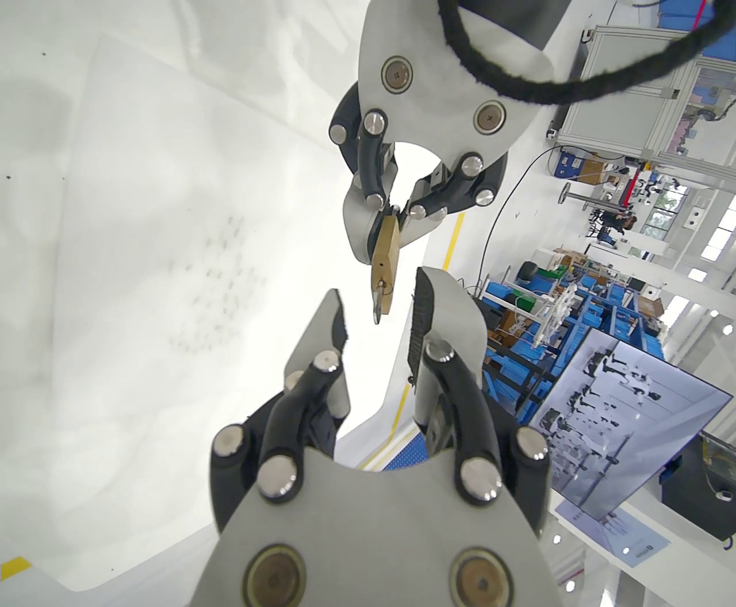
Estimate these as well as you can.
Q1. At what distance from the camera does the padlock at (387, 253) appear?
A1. 5.2 in, roughly.

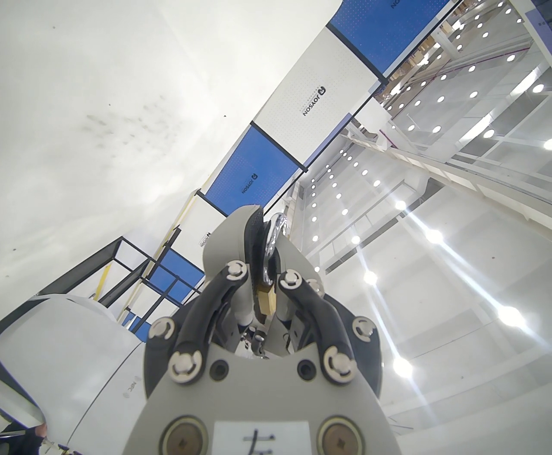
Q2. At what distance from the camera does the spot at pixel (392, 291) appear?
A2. 294.7 in, roughly.

